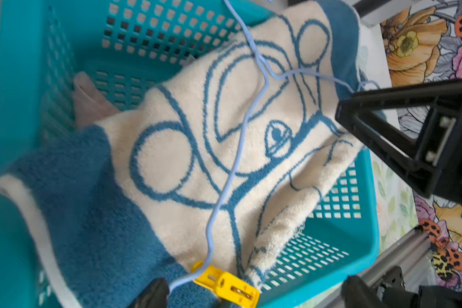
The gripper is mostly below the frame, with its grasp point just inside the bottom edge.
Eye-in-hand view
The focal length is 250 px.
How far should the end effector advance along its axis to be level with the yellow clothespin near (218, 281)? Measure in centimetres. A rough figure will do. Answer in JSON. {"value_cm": 4}
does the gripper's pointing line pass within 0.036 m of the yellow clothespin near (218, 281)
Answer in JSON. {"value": false}
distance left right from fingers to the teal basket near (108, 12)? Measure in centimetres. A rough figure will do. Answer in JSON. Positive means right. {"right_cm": -12}
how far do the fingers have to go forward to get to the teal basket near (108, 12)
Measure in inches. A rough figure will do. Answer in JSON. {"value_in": 7}
